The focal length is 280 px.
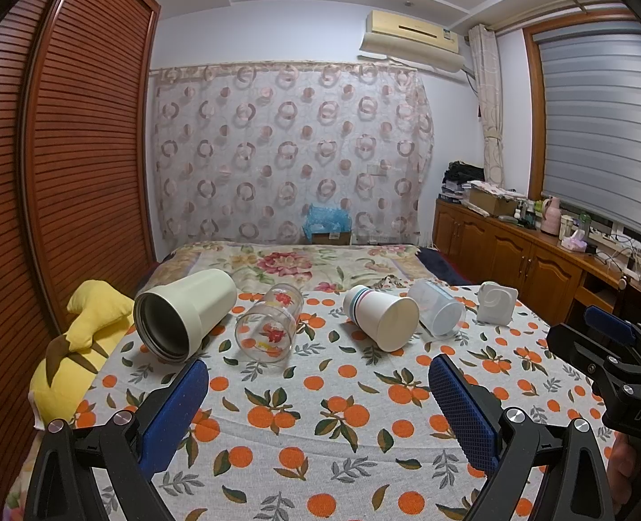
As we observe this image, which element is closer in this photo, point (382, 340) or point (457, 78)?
point (382, 340)

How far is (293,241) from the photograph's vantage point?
2.275 meters

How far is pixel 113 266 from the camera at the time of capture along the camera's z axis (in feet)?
2.827

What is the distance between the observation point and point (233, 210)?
6.971 feet

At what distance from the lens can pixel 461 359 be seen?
29.7 centimetres

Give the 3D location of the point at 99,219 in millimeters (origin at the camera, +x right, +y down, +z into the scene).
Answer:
(-805, -167, 755)

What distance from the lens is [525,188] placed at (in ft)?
5.397

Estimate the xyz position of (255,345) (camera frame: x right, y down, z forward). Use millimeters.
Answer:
(-80, 103, 318)

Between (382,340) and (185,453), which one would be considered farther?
(382,340)

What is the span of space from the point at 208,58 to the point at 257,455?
2.511 metres

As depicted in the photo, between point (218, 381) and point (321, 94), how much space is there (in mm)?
2192

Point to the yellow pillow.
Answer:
(73,357)

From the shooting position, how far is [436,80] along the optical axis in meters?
1.913

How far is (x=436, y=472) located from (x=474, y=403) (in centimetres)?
15.9

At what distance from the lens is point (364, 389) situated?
0.259 meters

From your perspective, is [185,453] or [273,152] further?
[273,152]

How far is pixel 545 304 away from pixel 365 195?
1.584 metres

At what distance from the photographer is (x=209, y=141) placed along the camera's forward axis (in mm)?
1908
